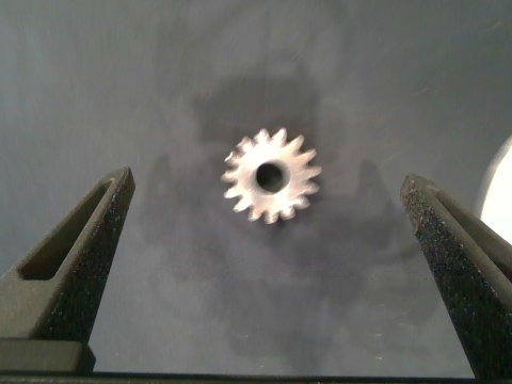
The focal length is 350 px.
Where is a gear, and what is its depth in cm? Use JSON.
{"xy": [266, 193], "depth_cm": 16.8}
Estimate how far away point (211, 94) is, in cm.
17.2
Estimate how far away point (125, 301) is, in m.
0.20
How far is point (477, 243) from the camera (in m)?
0.09
